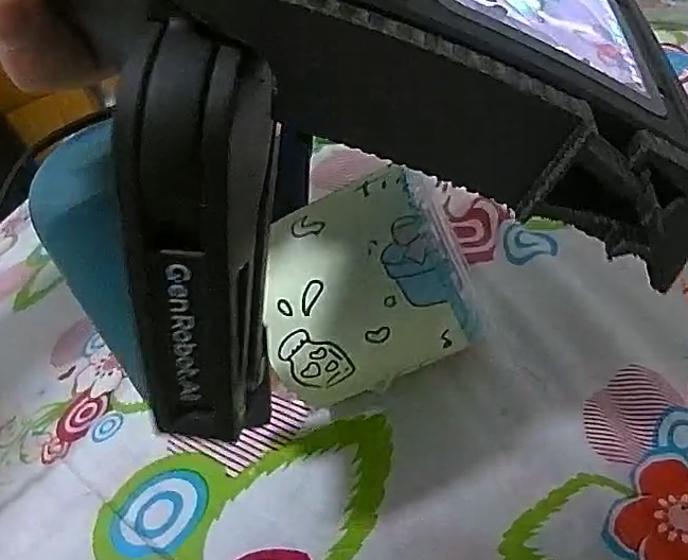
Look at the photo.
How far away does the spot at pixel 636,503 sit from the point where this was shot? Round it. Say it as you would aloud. Six inches.
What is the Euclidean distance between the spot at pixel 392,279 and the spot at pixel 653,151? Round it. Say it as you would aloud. Four inches.
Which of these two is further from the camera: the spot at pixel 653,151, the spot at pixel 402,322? The spot at pixel 402,322.
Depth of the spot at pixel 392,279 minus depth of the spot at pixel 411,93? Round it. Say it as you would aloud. Four inches.
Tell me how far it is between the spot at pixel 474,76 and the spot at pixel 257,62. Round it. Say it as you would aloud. One inch.
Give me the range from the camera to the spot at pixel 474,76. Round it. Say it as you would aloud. Three inches.
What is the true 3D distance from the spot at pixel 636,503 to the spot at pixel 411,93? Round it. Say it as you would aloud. Five inches.
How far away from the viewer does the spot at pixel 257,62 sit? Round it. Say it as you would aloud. Three inches.
